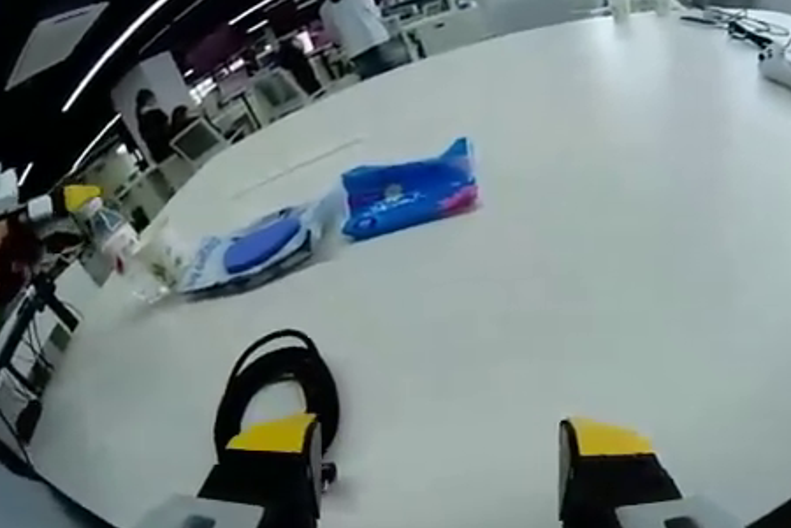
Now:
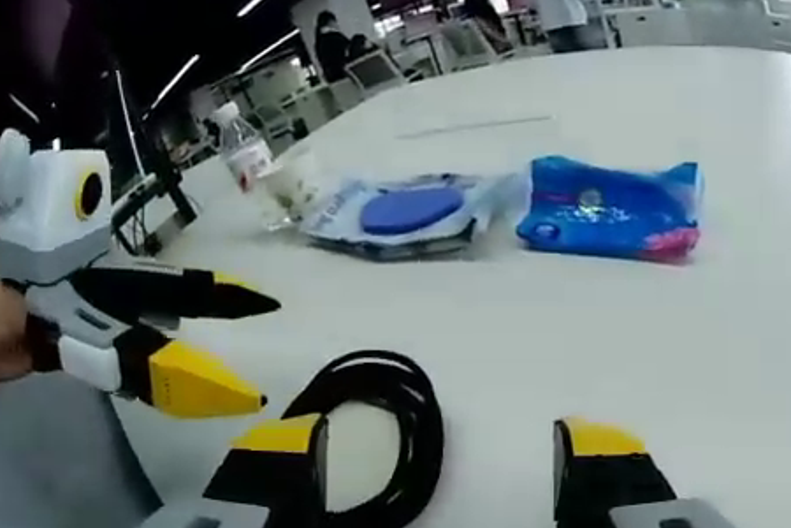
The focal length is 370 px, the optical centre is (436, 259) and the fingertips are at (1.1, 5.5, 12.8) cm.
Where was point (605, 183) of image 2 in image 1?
[402, 175]
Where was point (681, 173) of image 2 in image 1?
[456, 148]
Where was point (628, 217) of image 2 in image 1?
[424, 193]
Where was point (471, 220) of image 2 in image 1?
[308, 234]
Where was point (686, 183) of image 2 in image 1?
[462, 154]
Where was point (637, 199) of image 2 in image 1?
[428, 178]
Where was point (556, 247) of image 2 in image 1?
[374, 232]
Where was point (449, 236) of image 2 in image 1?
[295, 251]
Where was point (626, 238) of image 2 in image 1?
[425, 208]
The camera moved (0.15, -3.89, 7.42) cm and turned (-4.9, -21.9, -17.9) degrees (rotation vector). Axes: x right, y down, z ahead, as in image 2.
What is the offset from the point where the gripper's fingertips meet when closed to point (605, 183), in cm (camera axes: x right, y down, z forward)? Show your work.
Same point in image 1: (402, 175)
Lens distortion: too large to triangulate
Depth by eye ≈ 24.9 cm
Right of the camera ≈ 12.5 cm
Down from the camera ≈ -5.6 cm
Offset = (right, down, depth) - fingertips = (12.5, -5.6, 24.9) - (1.1, 5.5, 12.8) = (11.4, -11.1, 12.1) cm
Between the fingers? no
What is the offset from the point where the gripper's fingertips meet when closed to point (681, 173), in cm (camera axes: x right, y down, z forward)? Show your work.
Same point in image 1: (456, 148)
Lens distortion: too large to triangulate
Depth by eye ≈ 21.0 cm
Right of the camera ≈ 16.9 cm
Down from the camera ≈ -5.9 cm
Offset = (right, down, depth) - fingertips = (16.9, -5.9, 21.0) - (1.1, 5.5, 12.8) = (15.8, -11.4, 8.2) cm
Between the fingers? no
